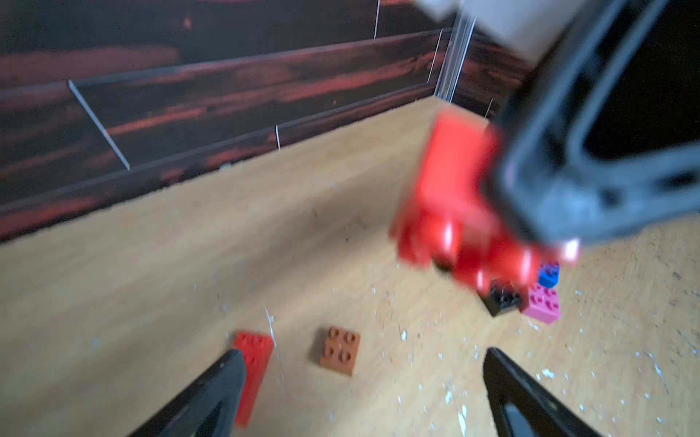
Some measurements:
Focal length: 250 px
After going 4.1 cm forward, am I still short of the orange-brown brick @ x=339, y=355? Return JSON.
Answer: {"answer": true}
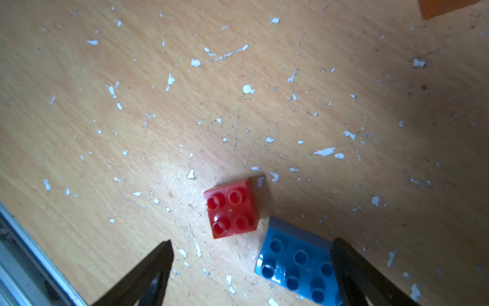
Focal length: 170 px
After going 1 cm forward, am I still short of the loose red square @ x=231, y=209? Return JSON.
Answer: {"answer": true}
